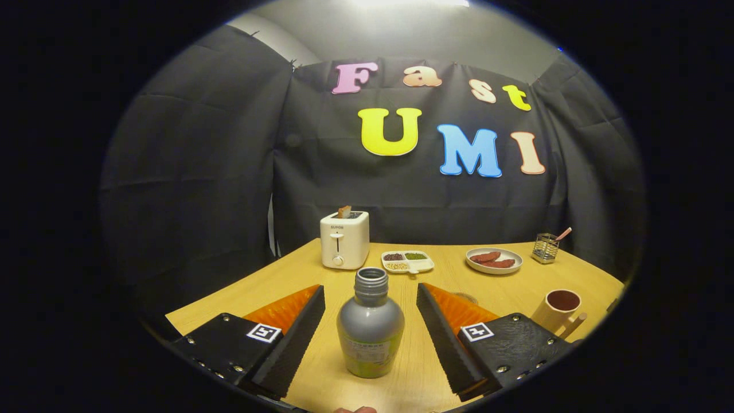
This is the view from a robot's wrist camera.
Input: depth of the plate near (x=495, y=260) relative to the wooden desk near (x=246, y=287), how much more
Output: about 15.9 centimetres
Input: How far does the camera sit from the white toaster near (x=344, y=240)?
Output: about 47.0 centimetres
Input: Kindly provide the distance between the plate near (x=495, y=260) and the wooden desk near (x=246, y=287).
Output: about 70.6 centimetres
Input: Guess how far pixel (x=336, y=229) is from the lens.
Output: about 46.1 centimetres
